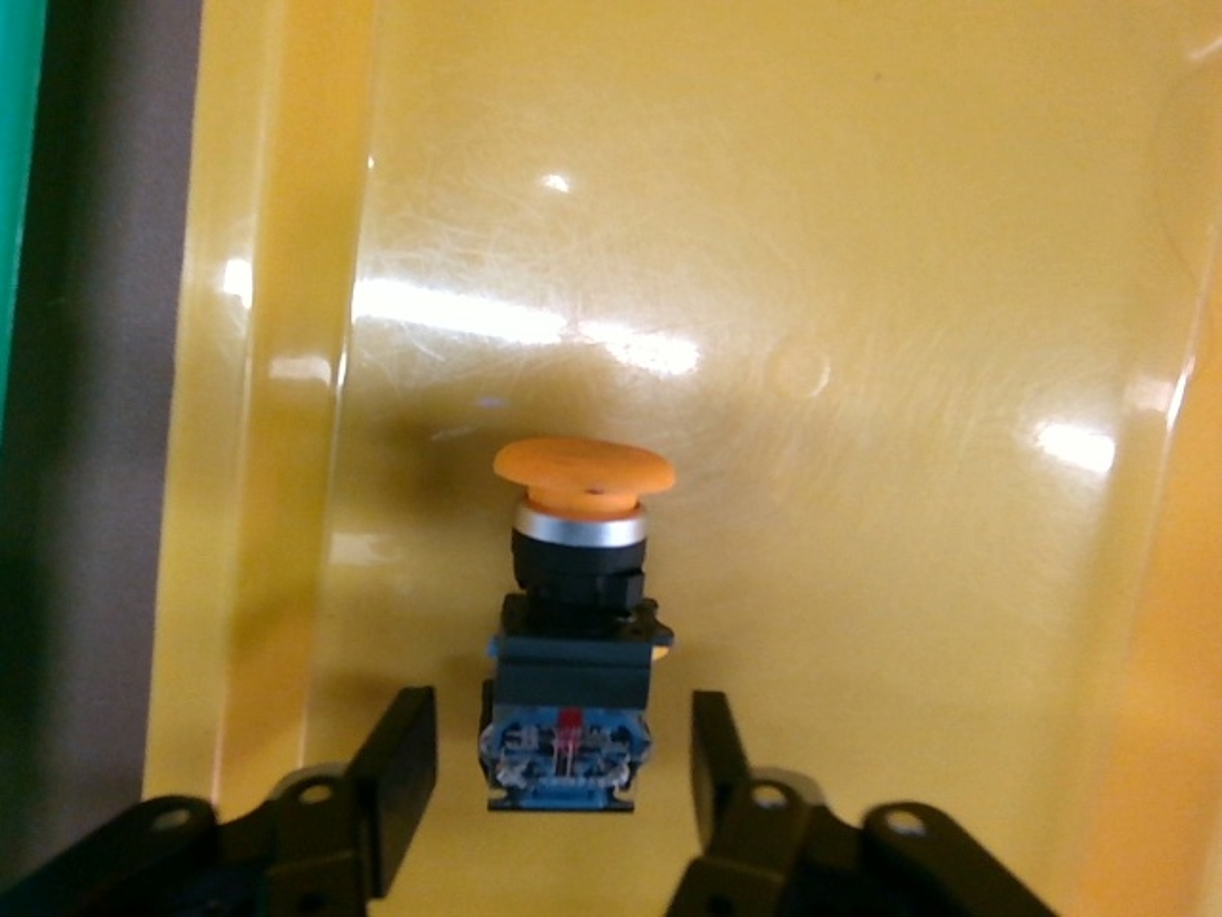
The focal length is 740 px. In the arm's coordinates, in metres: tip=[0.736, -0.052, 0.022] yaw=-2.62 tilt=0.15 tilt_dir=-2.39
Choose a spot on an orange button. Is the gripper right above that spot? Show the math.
Orange button: pixel (569, 619)
Where the gripper would land: (567, 730)
Error right in the picture ~ 0.000 m
Error up in the picture ~ 0.026 m
Picture right, in the arm's axes = (cos(yaw), sin(yaw)) = (cos(-2.62), sin(-2.62)) = (-0.867, -0.498)
Picture up, in the arm's axes = (-sin(yaw), cos(yaw)) = (0.498, -0.867)
Move = error right * picture right + error up * picture up = 0.000 * (-0.867, -0.498) + 0.026 * (0.498, -0.867) = (0.013, -0.023) m
Goal = tip + move = (0.736, -0.052) + (0.013, -0.023) = (0.749, -0.075) m
Distance to move = sqrt(0.013**2 + (-0.023)**2) = 0.026 m
Lined up (within 0.02 m)? 0.026 >= 0.02, so no
